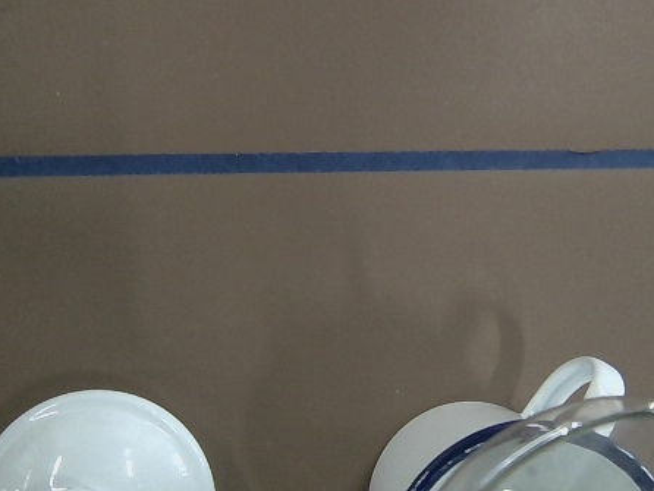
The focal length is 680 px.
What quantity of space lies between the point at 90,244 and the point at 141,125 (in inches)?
2.44

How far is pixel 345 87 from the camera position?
33.9 centimetres

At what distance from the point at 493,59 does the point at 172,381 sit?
8.82 inches

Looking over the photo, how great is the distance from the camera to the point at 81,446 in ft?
0.979

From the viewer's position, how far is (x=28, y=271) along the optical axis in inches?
12.85

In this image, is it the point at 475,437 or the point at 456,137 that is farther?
the point at 456,137

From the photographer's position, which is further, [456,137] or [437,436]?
[456,137]

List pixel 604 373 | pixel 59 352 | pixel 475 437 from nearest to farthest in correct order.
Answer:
pixel 475 437 < pixel 604 373 < pixel 59 352

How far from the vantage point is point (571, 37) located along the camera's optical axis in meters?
0.347

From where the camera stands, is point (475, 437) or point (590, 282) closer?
point (475, 437)

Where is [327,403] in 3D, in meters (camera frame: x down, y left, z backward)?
(0.077, 0.000, -0.327)

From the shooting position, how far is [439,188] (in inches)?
13.28

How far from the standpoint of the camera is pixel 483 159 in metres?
0.339

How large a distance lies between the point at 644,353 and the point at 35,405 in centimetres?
29.8

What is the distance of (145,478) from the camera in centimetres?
29.8

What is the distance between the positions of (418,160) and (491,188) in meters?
0.039

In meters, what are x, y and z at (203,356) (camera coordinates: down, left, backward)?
(0.054, 0.059, -0.327)

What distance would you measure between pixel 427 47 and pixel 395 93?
2.8 cm

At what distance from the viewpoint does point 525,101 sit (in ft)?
1.124

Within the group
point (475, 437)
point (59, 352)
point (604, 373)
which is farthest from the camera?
point (59, 352)

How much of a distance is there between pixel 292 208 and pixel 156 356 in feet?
0.317

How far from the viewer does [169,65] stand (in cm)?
33.7

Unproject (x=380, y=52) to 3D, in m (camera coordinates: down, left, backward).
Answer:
(-0.096, -0.027, -0.342)
